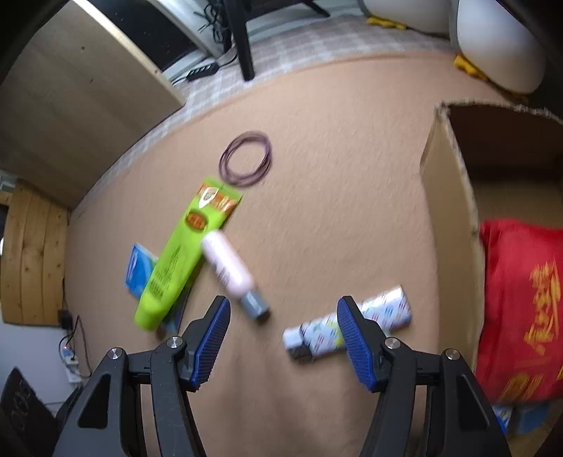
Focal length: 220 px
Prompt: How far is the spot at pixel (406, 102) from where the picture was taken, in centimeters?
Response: about 13.7 cm

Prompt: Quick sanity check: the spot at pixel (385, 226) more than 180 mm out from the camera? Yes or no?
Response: no

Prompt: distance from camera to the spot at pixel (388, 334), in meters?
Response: about 0.114 m

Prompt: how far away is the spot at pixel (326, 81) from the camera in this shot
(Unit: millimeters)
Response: about 170 mm

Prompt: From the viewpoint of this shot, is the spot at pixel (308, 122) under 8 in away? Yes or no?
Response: yes

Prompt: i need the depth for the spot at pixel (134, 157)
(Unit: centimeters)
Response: about 29.0 cm

